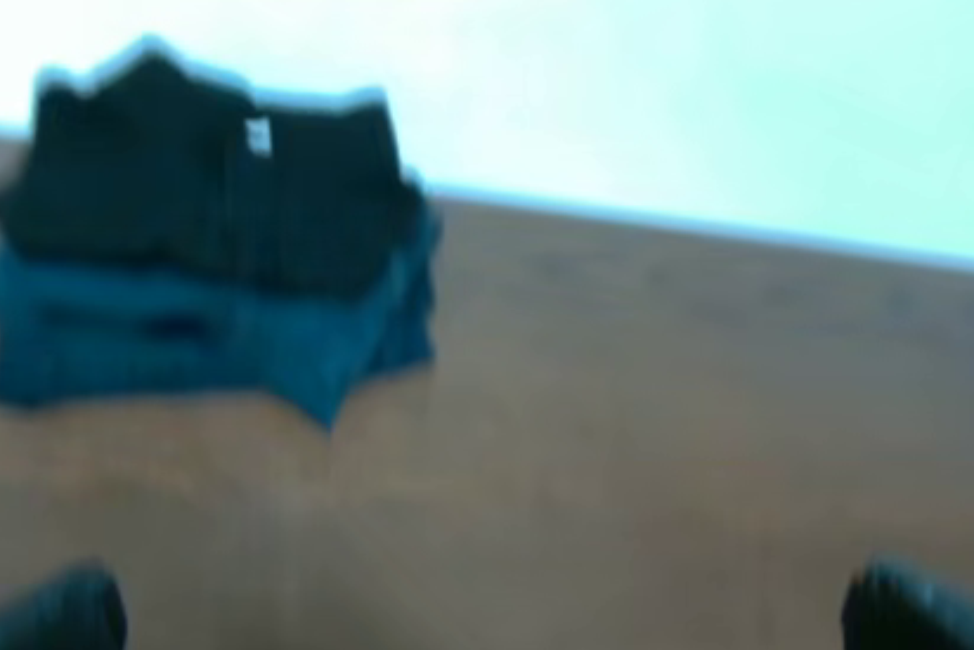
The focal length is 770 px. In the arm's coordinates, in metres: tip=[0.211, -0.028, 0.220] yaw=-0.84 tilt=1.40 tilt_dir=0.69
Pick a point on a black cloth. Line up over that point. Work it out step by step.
Black cloth: at (202, 183)
Going straight down, the gripper lands: below the picture
Offset right in the picture ~ -0.133 m
Offset up in the picture ~ 0.327 m
Picture right, in the arm's axes = (cos(yaw), sin(yaw)) = (cos(-0.84), sin(-0.84)) = (0.667, -0.745)
Picture up, in the arm's axes = (-sin(yaw), cos(yaw)) = (0.745, 0.667)
Move = offset right * picture right + offset up * picture up = -0.133 * (0.667, -0.745) + 0.327 * (0.745, 0.667) = (0.155, 0.317) m
Goal = tip + move = (0.211, -0.028) + (0.155, 0.317) = (0.366, 0.289) m
Distance to move = sqrt(0.155**2 + 0.317**2) = 0.353 m
Lined up before moving (within 0.02 m)? 0.353 >= 0.02, so no
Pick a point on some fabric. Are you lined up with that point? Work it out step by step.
Fabric: at (112, 329)
Going straight down, the gripper lands: below the picture
Offset right in the picture ~ -0.159 m
Offset up in the picture ~ 0.263 m
Picture right, in the arm's axes = (cos(yaw), sin(yaw)) = (cos(-0.84), sin(-0.84)) = (0.667, -0.745)
Picture up, in the arm's axes = (-sin(yaw), cos(yaw)) = (0.745, 0.667)
Move = offset right * picture right + offset up * picture up = -0.159 * (0.667, -0.745) + 0.263 * (0.745, 0.667) = (0.090, 0.294) m
Goal = tip + move = (0.211, -0.028) + (0.090, 0.294) = (0.301, 0.266) m
Distance to move = sqrt(0.090**2 + 0.294**2) = 0.307 m
Lined up (within 0.02 m)? 0.307 >= 0.02, so no
